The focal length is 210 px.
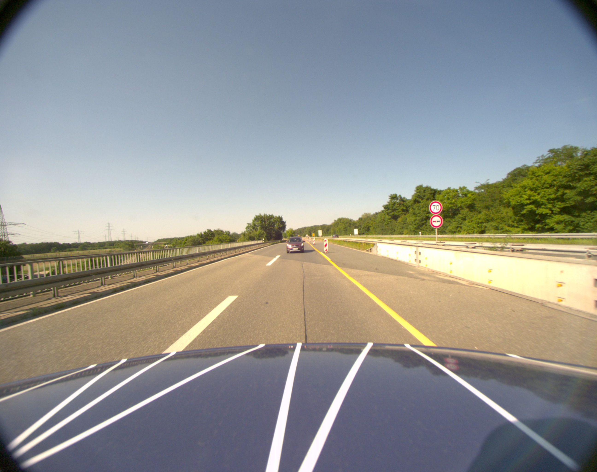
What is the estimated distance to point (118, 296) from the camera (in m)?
6.50

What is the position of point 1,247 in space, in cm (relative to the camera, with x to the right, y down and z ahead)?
(-8775, 282, 6167)

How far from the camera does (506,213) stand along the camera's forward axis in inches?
1076

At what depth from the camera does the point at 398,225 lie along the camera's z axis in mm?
48576

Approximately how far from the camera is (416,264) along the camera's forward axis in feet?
30.3

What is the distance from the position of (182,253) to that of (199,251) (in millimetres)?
1047

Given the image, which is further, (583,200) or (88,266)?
(583,200)

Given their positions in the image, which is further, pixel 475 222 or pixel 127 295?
pixel 475 222

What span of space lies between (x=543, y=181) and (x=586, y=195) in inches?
166

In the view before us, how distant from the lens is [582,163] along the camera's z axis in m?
16.8

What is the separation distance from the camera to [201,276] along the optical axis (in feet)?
30.8

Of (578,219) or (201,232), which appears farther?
(201,232)

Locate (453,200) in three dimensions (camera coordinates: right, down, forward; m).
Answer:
(23.00, -5.64, 31.38)

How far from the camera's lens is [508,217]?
26.6m

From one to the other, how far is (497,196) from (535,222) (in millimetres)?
24217

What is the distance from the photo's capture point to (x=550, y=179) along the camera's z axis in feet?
65.7

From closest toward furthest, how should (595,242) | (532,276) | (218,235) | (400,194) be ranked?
(532,276) < (595,242) < (400,194) < (218,235)

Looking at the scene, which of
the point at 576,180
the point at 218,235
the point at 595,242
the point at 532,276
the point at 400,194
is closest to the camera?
the point at 532,276

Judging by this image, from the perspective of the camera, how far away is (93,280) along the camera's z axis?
6373 millimetres

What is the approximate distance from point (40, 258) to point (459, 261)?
305 feet

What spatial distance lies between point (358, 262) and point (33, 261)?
91.7 metres

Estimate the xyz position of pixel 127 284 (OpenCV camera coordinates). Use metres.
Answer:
(-6.42, 1.72, 7.84)

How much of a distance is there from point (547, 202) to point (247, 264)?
28.2 metres
